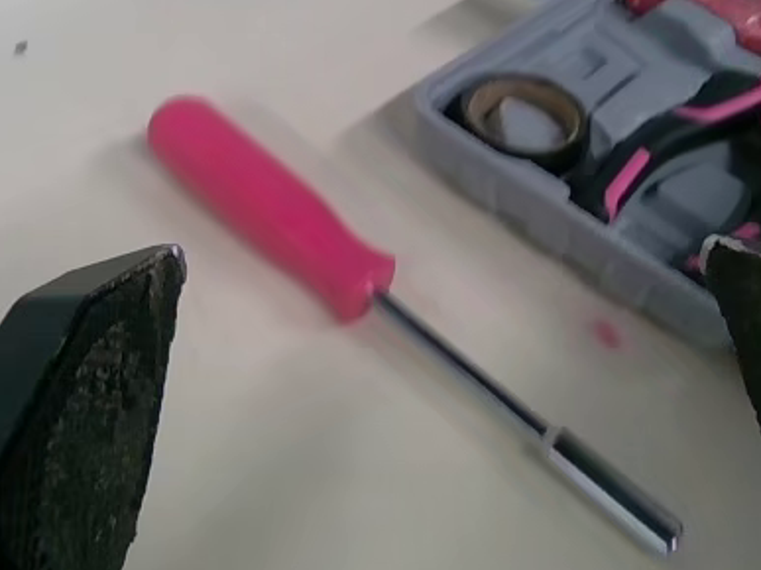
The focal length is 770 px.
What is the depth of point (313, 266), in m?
0.198
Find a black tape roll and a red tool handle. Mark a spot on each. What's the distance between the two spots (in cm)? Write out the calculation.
Black tape roll: at (541, 93), depth ≈ 25.3 cm
Red tool handle: at (205, 150), depth ≈ 21.6 cm
Offset in the image plane ≈ 10.4 cm
Depth offset = 25.3 - 21.6 = 3.7 cm
Total distance = sqrt(offset in the image plane^2 + depth offset^2) = sqrt(10.4^2 + 3.7^2) = 11.0 cm
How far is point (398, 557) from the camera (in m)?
0.159
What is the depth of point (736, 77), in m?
0.267
